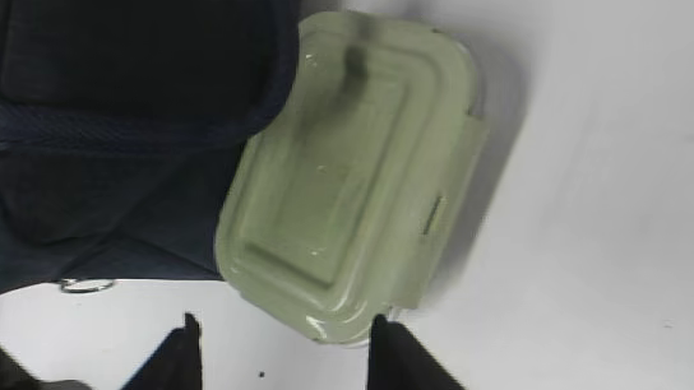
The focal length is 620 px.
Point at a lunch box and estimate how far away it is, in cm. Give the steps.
Location: (350, 168)
Endpoints: (294, 328), (414, 22)
Size in pixels = √((414 - 294)² + (328 - 22)²) = 329 px
True size ≈ 14.5 cm
Distance = focal length · true size / size in pixels = 620 · 14.5 / 329 = 27.3 cm
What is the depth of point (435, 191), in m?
0.258
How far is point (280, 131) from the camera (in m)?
0.299
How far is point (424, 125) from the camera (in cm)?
25.7
